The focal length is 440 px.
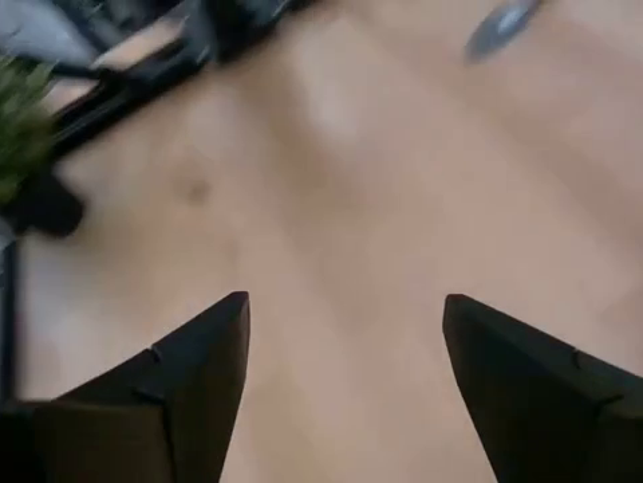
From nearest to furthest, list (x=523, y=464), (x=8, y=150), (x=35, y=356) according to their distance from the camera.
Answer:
(x=523, y=464) < (x=8, y=150) < (x=35, y=356)

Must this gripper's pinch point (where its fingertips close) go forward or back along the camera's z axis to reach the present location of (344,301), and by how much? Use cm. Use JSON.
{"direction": "forward", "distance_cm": 22.4}

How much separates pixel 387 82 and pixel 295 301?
0.25 m

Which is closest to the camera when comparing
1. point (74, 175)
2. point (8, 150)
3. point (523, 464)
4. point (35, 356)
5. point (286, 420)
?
point (523, 464)

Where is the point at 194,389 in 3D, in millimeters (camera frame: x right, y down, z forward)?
(-20, 23, 68)

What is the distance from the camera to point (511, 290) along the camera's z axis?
30.0 centimetres

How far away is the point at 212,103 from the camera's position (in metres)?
0.52

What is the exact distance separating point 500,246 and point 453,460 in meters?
0.15

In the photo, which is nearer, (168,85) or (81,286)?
(81,286)

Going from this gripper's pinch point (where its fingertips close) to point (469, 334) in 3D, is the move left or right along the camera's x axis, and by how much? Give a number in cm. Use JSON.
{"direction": "right", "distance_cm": 2.4}

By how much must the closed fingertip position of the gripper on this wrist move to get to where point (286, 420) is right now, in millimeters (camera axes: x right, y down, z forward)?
(-33, 106, 191)

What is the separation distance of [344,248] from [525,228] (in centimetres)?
13.6

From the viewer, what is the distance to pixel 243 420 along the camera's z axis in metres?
0.31

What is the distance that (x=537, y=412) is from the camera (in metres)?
0.07

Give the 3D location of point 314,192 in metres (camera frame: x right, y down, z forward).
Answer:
(-0.007, -0.045, 0.398)

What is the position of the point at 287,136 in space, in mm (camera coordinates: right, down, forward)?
(-36, -109, 448)

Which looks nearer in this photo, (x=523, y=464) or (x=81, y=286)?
(x=523, y=464)

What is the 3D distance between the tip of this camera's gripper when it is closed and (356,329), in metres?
0.21

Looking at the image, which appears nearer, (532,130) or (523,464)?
(523,464)

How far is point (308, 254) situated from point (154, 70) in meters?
0.36

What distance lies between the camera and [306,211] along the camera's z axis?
1.279ft

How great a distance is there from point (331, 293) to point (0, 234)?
17.26 inches

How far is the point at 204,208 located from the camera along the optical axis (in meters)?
0.43

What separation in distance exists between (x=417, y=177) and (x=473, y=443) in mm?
207

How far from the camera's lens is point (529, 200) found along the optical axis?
12.94 inches

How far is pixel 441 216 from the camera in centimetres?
34.5

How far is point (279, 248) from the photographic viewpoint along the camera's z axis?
37.8 centimetres
